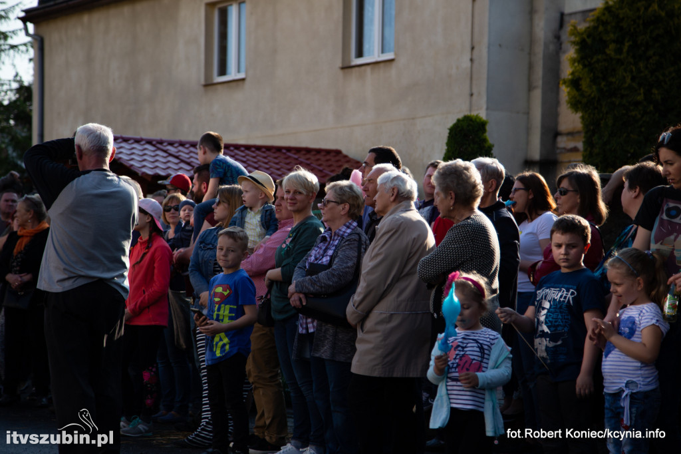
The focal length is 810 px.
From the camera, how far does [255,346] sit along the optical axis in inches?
251

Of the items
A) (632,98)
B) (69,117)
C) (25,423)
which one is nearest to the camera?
(25,423)

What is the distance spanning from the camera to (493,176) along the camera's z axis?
19.1 feet

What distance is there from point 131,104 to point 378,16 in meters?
7.25

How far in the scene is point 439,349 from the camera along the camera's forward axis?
451 cm

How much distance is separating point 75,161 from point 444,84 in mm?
8216

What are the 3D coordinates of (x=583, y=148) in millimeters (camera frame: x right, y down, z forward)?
(3405, -1095, 11289)

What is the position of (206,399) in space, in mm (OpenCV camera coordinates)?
(-1055, 1353, 6344)

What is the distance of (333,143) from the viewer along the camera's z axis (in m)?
14.9

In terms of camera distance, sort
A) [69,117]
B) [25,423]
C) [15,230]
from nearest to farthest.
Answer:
[25,423], [15,230], [69,117]

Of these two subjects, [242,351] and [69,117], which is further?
[69,117]

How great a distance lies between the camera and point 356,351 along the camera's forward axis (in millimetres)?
5242

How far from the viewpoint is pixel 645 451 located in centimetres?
456

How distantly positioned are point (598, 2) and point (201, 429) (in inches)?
388

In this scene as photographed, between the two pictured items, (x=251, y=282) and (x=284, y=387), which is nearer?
(x=251, y=282)

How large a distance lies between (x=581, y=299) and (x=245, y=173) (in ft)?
12.6

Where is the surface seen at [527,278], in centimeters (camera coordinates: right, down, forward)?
(146, 40, 630)

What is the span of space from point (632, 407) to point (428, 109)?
359 inches

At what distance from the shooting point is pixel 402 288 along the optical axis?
5023mm

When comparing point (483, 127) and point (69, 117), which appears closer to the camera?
point (483, 127)

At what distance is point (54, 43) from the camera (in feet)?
68.4

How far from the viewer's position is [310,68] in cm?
1514

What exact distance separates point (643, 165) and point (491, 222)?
114 cm
